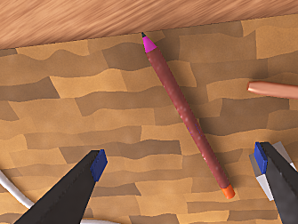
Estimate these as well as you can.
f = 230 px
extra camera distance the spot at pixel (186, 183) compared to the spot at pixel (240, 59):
5 cm.
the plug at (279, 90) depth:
13 cm.
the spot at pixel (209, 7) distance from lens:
13 cm.
